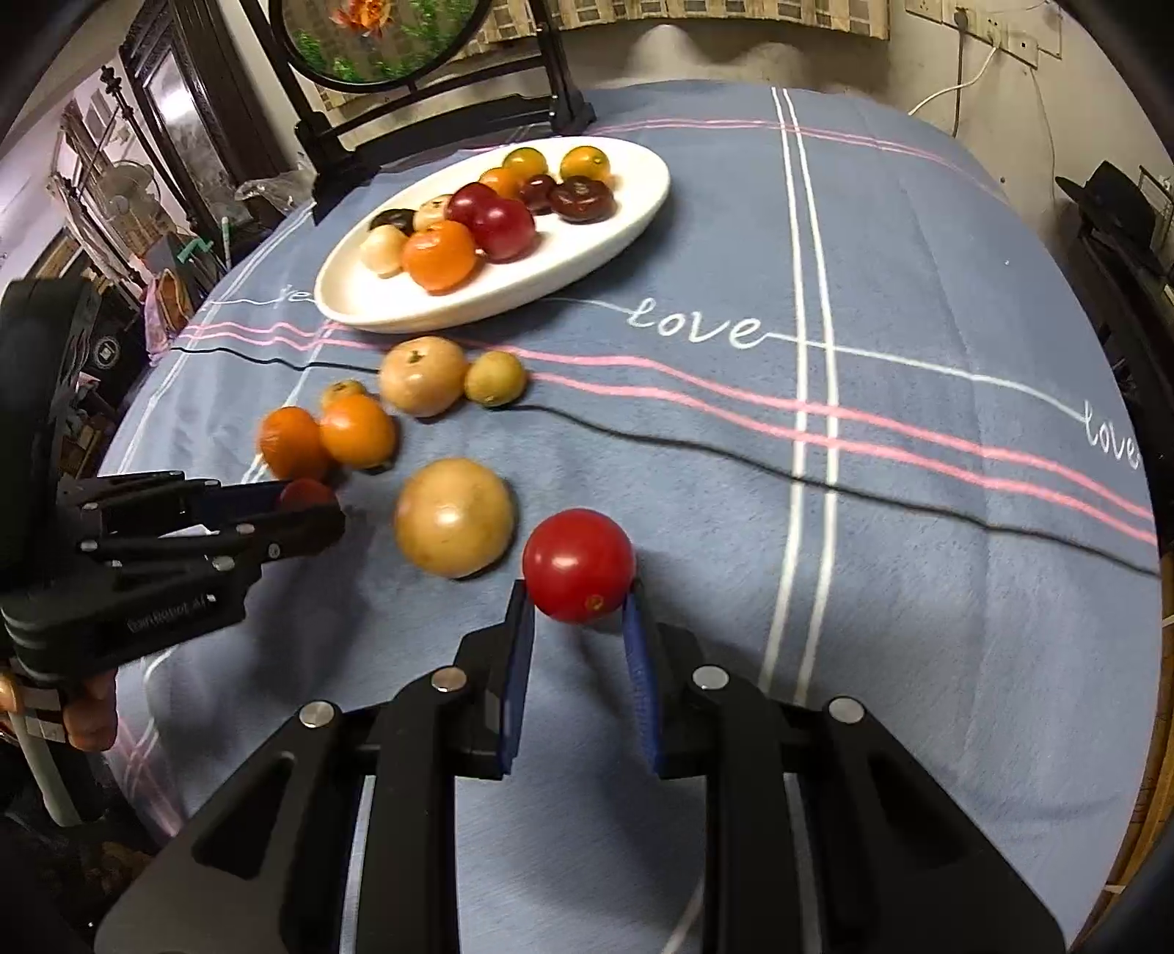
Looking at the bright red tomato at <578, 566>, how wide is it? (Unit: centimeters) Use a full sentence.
To grasp the bright red tomato at <578, 566>, the gripper must open about 2.9 cm.

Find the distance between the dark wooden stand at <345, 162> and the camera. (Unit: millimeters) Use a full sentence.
Measured from the camera, the dark wooden stand at <345, 162> is 438 mm away.

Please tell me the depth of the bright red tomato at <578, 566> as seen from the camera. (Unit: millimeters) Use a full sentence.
The bright red tomato at <578, 566> sits 107 mm from the camera.

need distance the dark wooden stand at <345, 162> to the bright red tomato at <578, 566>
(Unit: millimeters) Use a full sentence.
The distance from the dark wooden stand at <345, 162> to the bright red tomato at <578, 566> is 644 mm.

